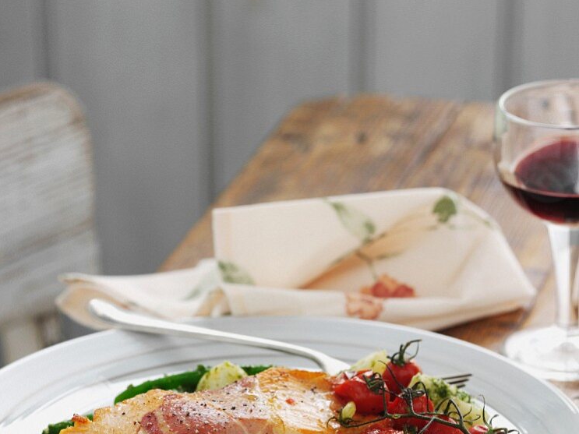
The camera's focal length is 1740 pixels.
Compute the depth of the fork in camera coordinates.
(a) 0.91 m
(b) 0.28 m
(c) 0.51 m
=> (a) 0.91 m
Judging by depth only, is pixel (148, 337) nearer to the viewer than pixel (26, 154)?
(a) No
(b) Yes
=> (b) Yes
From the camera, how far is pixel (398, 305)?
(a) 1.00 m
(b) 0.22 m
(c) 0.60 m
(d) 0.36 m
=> (a) 1.00 m
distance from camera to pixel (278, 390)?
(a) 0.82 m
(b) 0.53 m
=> (a) 0.82 m
